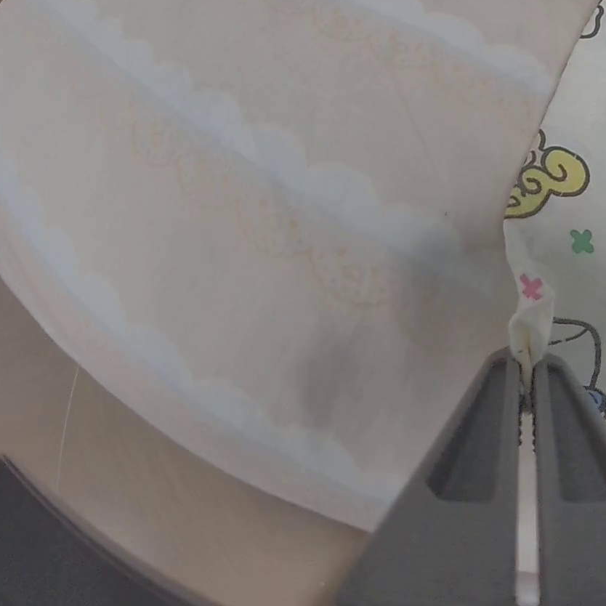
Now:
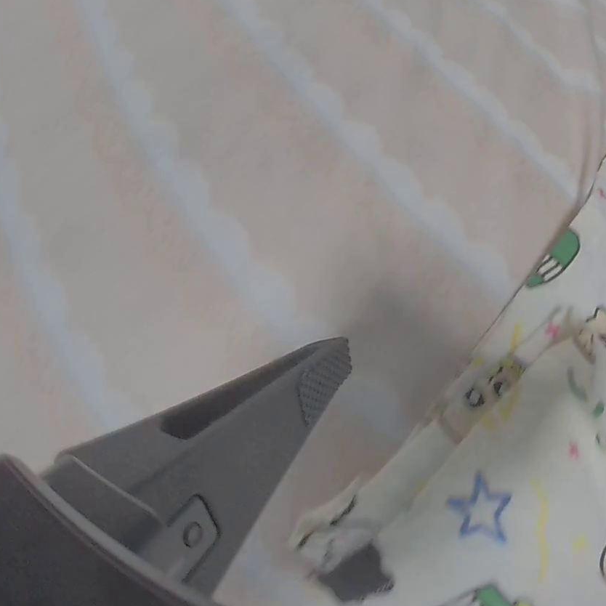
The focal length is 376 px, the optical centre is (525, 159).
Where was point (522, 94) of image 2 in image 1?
out of view
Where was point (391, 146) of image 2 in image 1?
out of view
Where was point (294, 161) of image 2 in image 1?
out of view
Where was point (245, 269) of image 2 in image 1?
out of view
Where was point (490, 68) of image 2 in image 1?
out of view
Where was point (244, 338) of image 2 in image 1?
out of view
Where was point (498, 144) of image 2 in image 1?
out of view
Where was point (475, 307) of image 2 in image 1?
out of view
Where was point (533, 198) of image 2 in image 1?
out of view
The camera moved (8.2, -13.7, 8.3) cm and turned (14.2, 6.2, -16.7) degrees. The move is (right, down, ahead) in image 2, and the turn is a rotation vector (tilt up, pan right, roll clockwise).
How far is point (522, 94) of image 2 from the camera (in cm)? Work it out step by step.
In image 1: out of view, so can't triangulate
Depth by eye ≈ 24.2 cm
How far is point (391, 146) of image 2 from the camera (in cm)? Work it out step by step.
In image 1: out of view, so can't triangulate
Depth by eye ≈ 18.2 cm
